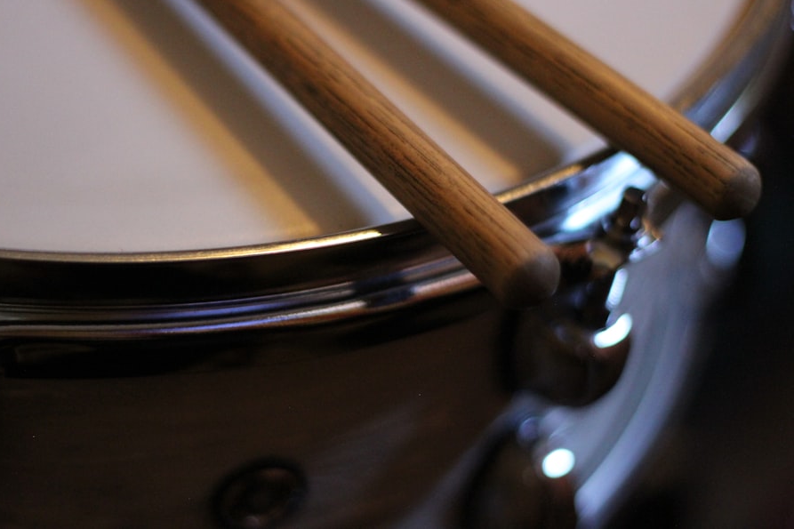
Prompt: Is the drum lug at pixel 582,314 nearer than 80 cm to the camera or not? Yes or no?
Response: Yes

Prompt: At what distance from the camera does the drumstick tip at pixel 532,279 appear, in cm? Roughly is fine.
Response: The distance from the camera to the drumstick tip at pixel 532,279 comes out to 28 cm.

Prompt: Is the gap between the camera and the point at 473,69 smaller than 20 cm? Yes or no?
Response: No

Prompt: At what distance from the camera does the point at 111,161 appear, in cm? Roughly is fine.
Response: Along the camera's viewing axis, the point at 111,161 is 33 cm out.

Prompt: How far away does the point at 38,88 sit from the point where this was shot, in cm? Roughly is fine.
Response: The range from the camera to the point at 38,88 is 35 cm.

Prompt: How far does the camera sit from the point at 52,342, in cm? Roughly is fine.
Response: Measured from the camera, the point at 52,342 is 31 cm away.

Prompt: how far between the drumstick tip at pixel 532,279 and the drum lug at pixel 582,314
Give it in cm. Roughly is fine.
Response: The drum lug at pixel 582,314 lies at a distance from the drumstick tip at pixel 532,279 of about 9 cm.

